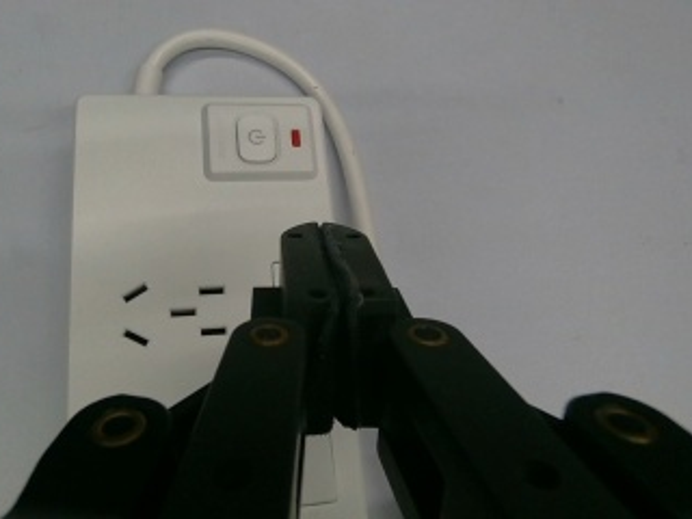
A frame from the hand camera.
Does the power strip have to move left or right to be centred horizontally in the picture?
right
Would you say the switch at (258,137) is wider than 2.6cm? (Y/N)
N
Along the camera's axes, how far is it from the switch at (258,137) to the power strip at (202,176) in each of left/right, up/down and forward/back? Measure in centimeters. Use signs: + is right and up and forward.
-1.8, -1.4, -0.5
